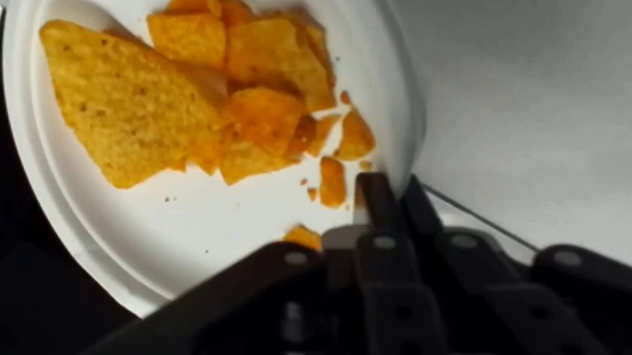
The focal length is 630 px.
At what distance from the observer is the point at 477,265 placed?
0.12 m

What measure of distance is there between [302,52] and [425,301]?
0.09 metres

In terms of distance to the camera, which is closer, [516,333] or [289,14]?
[516,333]

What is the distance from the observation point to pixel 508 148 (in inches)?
7.68

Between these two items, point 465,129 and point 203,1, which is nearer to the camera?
point 203,1

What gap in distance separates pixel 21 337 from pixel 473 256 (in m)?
0.22

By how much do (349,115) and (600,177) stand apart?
0.08 m

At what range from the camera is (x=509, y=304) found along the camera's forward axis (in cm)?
10.4

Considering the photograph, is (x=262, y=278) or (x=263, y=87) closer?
(x=262, y=278)

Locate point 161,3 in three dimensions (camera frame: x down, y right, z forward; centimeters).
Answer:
(-5.1, -4.6, 18.1)

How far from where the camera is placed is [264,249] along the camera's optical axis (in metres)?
0.12

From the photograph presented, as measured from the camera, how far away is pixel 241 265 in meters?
0.12

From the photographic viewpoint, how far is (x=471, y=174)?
0.20m

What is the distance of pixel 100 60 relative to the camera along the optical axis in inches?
7.39

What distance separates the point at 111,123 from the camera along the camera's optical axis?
0.640 ft

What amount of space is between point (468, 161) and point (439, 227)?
6.2 centimetres

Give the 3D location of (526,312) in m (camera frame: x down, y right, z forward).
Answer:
(0.021, 0.033, 0.102)

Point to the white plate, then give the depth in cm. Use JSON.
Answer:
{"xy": [224, 219], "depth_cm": 20.3}
